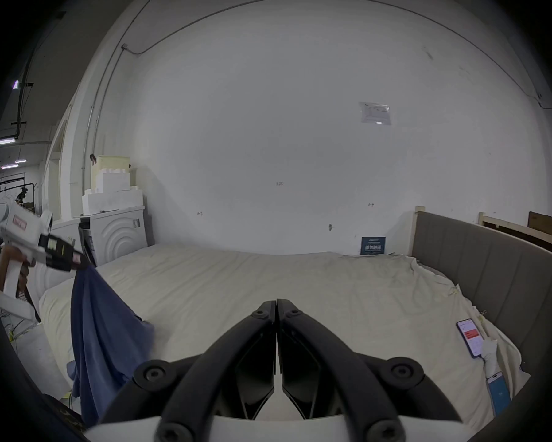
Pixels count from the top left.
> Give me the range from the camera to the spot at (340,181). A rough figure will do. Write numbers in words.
One hundred five centimetres
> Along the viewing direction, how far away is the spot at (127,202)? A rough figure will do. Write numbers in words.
One hundred fifteen centimetres
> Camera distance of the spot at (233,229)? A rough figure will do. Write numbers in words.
One hundred twenty-five centimetres
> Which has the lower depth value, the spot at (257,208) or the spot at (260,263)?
The spot at (260,263)
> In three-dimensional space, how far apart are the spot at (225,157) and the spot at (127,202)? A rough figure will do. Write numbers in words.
Ninety-six centimetres
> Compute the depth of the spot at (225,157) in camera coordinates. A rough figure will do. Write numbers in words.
One hundred eighteen centimetres
